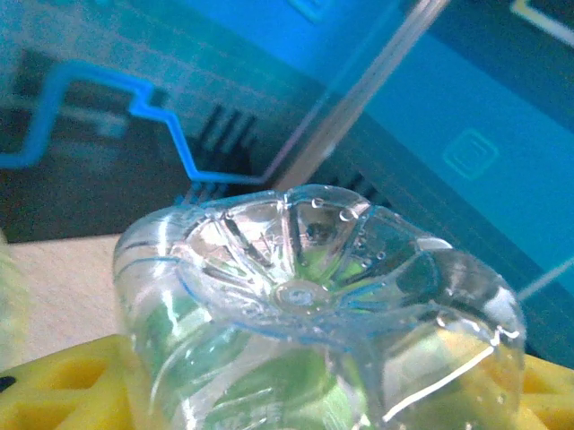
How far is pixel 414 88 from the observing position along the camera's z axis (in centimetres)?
70.4

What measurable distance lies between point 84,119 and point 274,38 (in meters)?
0.294

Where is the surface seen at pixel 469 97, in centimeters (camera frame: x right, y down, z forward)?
(34.3, -22.1, 65.1)

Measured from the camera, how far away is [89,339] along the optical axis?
0.466 metres

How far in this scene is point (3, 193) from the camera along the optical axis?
434mm

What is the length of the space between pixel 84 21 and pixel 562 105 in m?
0.702

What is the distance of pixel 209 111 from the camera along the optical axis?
0.555m

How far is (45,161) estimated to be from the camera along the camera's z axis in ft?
1.444

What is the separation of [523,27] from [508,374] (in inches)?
29.01

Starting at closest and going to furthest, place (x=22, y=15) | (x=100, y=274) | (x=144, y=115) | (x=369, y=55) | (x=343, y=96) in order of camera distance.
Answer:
(x=22, y=15) < (x=144, y=115) < (x=100, y=274) < (x=369, y=55) < (x=343, y=96)

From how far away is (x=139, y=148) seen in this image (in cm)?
52.0

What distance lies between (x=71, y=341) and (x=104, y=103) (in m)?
0.310

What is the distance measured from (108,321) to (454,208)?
63.0 centimetres

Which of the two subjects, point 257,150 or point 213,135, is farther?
point 257,150

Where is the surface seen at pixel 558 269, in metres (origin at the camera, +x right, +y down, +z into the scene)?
(0.462, 0.093, 0.588)

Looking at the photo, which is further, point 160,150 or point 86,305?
point 160,150

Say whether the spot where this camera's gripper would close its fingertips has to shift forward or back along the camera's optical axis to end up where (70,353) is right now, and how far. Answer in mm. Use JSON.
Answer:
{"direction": "back", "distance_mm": 21}

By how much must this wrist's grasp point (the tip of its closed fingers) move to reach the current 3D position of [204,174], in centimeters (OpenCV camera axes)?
(-15.7, -11.1, 57.1)

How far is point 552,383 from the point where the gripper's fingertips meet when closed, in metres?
0.056

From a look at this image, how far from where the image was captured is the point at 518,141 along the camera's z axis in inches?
24.04

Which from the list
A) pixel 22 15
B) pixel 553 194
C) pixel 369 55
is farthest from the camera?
pixel 369 55

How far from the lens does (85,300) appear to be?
50.2 cm

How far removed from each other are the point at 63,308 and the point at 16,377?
1.626 ft

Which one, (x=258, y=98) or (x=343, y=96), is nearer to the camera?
(x=258, y=98)

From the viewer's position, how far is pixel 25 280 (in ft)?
1.546

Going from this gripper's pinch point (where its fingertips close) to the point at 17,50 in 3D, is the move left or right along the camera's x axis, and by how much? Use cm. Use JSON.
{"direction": "left", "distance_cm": 26.6}

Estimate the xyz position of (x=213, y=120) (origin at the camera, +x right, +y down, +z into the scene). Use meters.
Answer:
(-0.121, -0.156, 0.577)
